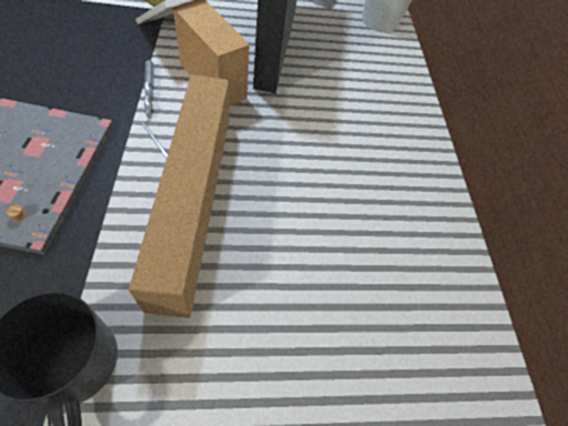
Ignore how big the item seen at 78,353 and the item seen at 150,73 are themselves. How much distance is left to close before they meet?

~24 centimetres

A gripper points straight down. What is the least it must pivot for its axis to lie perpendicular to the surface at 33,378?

~0 deg

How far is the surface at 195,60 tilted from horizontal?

~90 deg

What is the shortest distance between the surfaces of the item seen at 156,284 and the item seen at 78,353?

~3 centimetres

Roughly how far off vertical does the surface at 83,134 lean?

~90 deg

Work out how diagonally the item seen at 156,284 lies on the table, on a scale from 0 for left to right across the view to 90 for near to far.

~86 deg

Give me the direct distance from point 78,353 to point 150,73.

~34 centimetres

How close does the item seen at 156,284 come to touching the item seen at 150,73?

~5 centimetres

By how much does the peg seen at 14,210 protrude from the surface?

~1 centimetre

